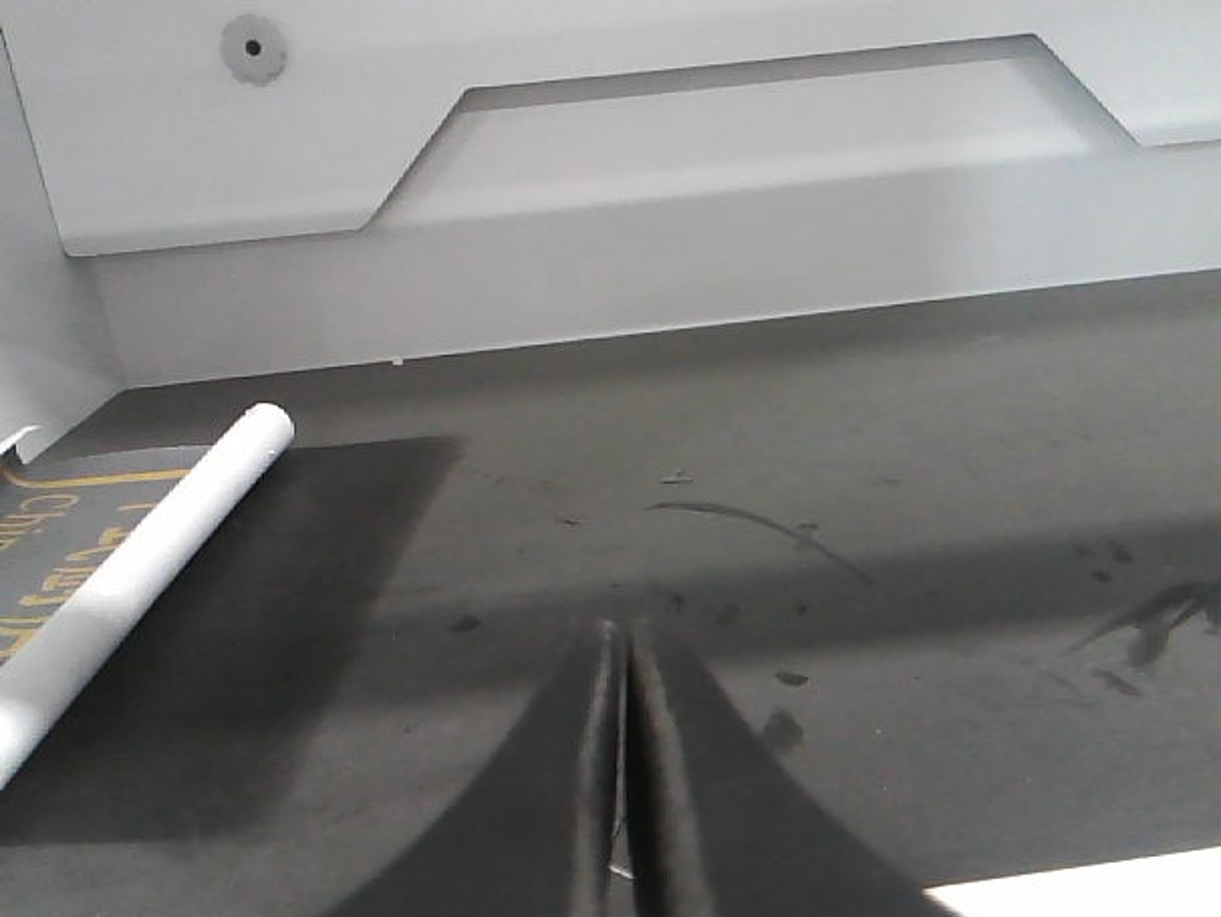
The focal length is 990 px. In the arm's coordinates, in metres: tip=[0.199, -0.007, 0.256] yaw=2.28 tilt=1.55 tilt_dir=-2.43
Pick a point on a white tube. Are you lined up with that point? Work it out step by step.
White tube: at (69, 649)
Going straight down, the gripper lands: below the picture
Gap right in the picture ≈ -0.250 m
Gap up in the picture ≈ 0.277 m
Picture right, in the arm's axes = (cos(yaw), sin(yaw)) = (cos(2.28), sin(2.28)) = (-0.651, 0.759)
Picture up, in the arm's axes = (-sin(yaw), cos(yaw)) = (-0.759, -0.651)
Move = gap right × picture right + gap up × picture up = -0.250 × (-0.651, 0.759) + 0.277 × (-0.759, -0.651) = (-0.047, -0.370) m
Goal = tip + move = (0.199, -0.007) + (-0.047, -0.370) = (0.152, -0.377) m
Length of the move = √((-0.047)² + (-0.370)²) = 0.373 m
Lined up (within 0.02 m)? 0.373 ≥ 0.02, so no
